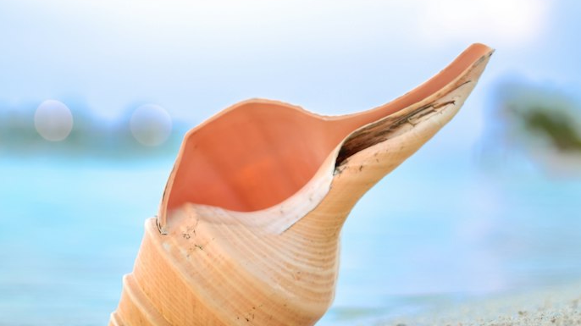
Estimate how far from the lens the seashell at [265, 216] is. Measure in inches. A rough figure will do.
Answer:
16 in or so.
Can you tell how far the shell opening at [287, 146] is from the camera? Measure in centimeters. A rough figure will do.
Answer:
Its depth is about 43 cm.
